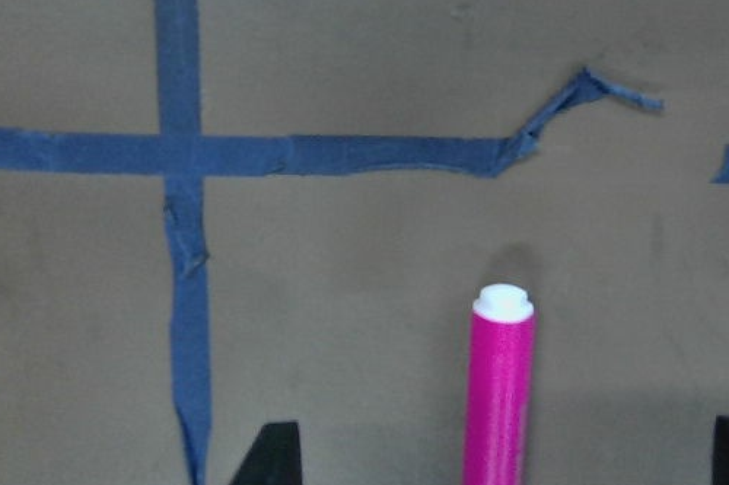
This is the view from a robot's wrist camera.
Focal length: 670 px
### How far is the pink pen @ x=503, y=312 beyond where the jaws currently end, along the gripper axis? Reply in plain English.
Roughly 0.8 centimetres ahead of the tips.

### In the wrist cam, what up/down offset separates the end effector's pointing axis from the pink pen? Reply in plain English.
Estimate: 2.9 centimetres up.

